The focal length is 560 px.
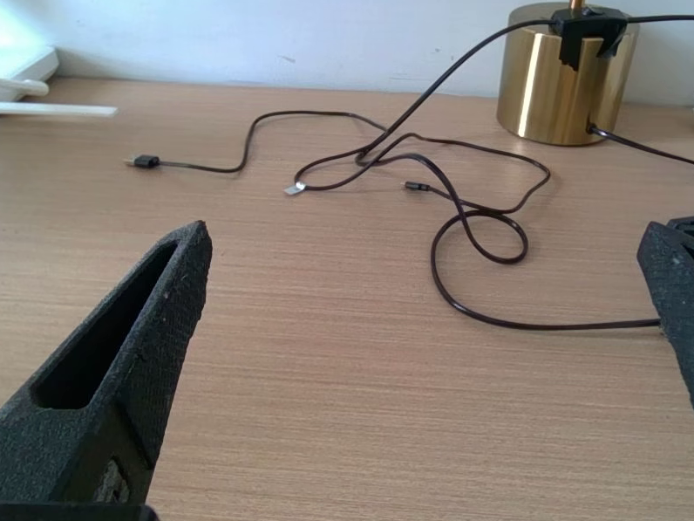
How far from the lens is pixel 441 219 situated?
1.427ft

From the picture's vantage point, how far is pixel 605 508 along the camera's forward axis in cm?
25.4

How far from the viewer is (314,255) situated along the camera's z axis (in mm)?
405

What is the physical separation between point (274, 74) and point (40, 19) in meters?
0.258

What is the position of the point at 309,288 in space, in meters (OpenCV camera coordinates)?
(-0.024, 0.018, 0.377)

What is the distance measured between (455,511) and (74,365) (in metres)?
0.220

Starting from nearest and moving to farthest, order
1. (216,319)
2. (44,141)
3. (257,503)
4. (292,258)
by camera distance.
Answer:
(257,503)
(216,319)
(292,258)
(44,141)

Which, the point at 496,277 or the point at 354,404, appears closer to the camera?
the point at 354,404

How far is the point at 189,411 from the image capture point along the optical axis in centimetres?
30.4

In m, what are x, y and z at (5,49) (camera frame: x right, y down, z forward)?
(-0.376, -0.233, 0.636)

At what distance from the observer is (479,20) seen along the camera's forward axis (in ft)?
1.876

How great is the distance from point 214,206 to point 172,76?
0.892 ft

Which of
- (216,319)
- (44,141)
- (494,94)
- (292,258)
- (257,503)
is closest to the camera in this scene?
(257,503)

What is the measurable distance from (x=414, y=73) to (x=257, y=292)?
1.170ft

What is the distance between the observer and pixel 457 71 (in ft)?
1.986

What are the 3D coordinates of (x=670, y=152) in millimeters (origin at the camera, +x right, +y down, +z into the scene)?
(311, -104, 513)

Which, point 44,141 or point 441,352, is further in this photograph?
point 44,141

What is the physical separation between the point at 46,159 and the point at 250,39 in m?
0.242

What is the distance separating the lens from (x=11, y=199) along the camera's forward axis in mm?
469

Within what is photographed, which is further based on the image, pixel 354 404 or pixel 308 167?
pixel 308 167

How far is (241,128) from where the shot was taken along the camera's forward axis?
1.832 feet

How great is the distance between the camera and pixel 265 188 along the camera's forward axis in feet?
1.561

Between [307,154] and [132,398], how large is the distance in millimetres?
451
